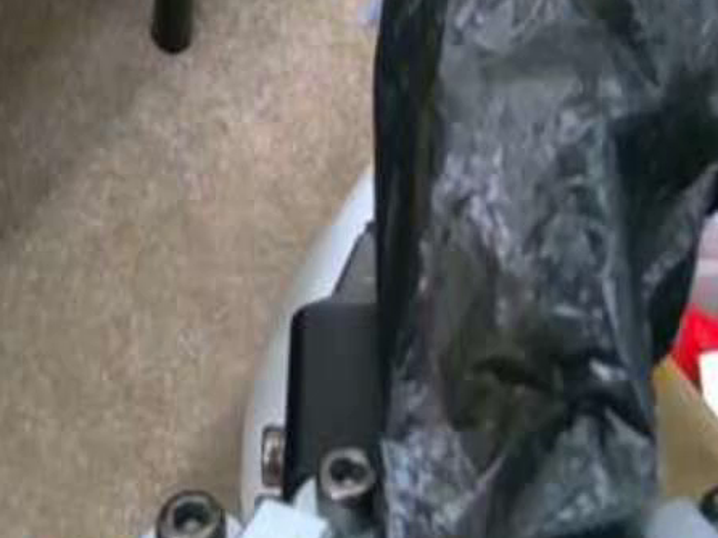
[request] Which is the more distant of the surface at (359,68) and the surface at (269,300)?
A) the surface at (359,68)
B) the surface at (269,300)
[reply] A
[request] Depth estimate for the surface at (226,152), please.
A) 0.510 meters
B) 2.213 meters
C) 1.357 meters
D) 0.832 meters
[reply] A
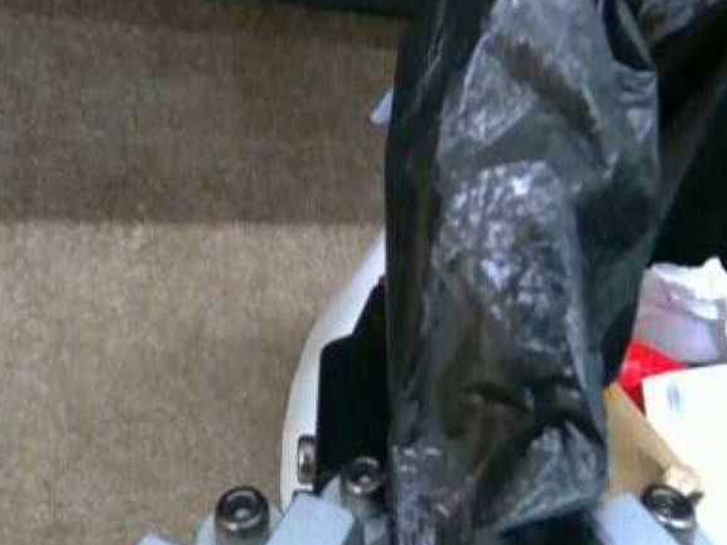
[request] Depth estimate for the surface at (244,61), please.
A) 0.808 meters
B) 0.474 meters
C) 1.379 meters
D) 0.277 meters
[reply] B
